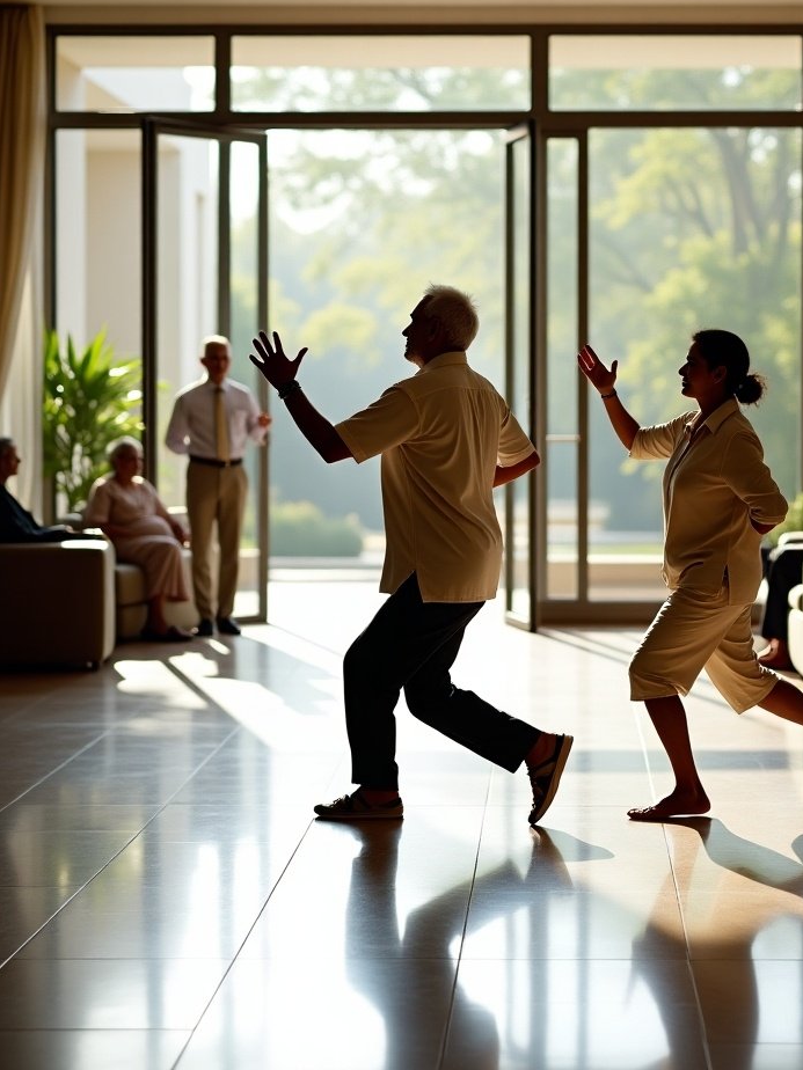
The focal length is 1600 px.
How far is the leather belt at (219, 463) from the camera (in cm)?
871.1
